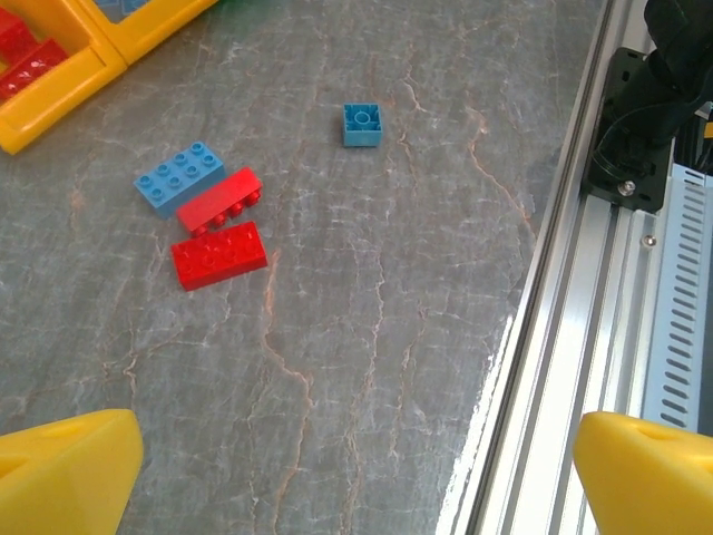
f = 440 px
Question: How far does the camera sit from the small blue brick seen at (x=361, y=124)?
Answer: 0.380m

Question: Could you work out the distance between the small blue brick seen at (x=361, y=124) and the aluminium rail seen at (x=624, y=279)?
Answer: 0.256m

Question: Camera-to-aluminium rail seen at (x=624, y=279) range?
Answer: 0.360m

Question: Need depth of the point at (x=172, y=143) from the camera.
Answer: 0.381m

Question: Which has the larger depth value, the point at (x=58, y=495) or the point at (x=568, y=368)?
Answer: the point at (x=568, y=368)

Question: Tell me the distance between the camera and the point at (x=527, y=274).
Answer: 0.356m

Question: Which is nearer in depth, the point at (x=235, y=478) or the point at (x=109, y=251)?
Answer: the point at (x=235, y=478)

